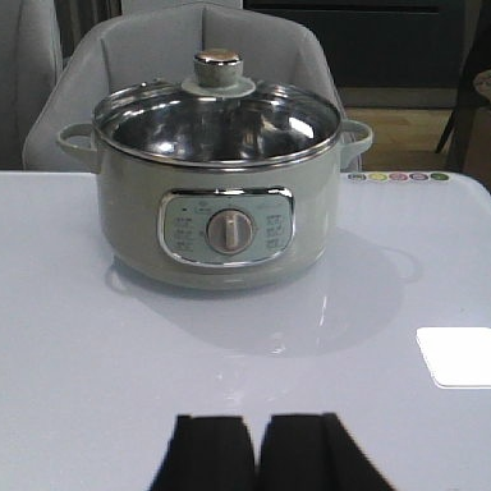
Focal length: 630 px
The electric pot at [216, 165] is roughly 0.251 meters across.
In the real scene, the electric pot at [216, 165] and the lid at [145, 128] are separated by 0.102 meters, point to point.
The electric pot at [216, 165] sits 0.517 meters from the camera.
